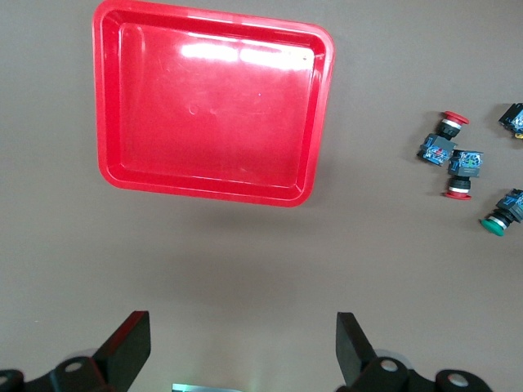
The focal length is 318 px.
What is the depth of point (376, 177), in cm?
52.1
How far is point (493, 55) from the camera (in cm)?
46.6
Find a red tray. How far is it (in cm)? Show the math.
Position in the image: (213, 107)
Edge pixels: (95, 89), (324, 120)
Size in the image = √((324 − 95)² + (120 − 89)²) = 231 px
Physical size ≈ 33.2 cm
Depth = focal length × physical size ÷ size in the image = 318 × 33.2 ÷ 231 = 45.7 cm
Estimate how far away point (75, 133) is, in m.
0.495
